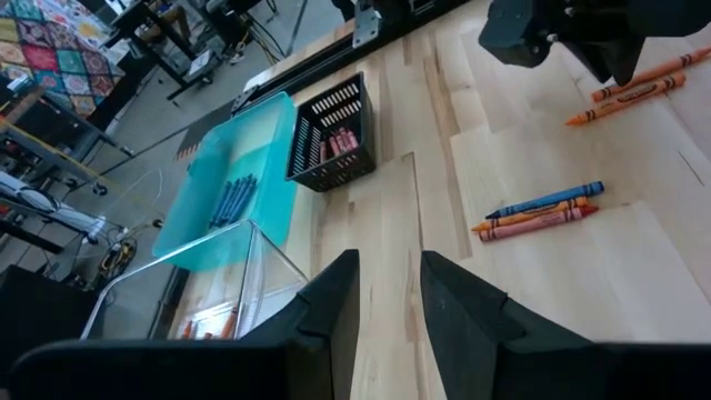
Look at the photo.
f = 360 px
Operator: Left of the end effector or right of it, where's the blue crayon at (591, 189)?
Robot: Going by the photo, right.
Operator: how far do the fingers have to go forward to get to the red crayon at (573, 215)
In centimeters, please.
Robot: Something like 16.3 cm.
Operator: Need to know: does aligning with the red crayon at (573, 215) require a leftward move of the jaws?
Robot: No.
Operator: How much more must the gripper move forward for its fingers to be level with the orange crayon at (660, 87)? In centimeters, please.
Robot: 22.1 cm from the fingertips.
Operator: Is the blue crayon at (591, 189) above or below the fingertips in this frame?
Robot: In the frame, the blue crayon at (591, 189) is above the fingertips.
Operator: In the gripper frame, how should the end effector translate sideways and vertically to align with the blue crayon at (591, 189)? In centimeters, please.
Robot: The in-plane displacement from the gripper axis to the blue crayon at (591, 189) amounts to 17.3 cm to the right and 3.0 cm down.
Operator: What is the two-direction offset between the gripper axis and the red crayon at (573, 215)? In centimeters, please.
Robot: The in-plane displacement from the gripper axis to the red crayon at (573, 215) amounts to 15.7 cm to the right and 4.8 cm down.
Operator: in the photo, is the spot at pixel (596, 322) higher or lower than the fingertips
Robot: In the photo, the spot at pixel (596, 322) appears lower than the fingertips.
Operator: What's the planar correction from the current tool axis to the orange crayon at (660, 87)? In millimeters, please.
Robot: Shift 244 mm to the right and 45 mm up.
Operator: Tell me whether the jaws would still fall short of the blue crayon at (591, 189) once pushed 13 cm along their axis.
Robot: Yes.
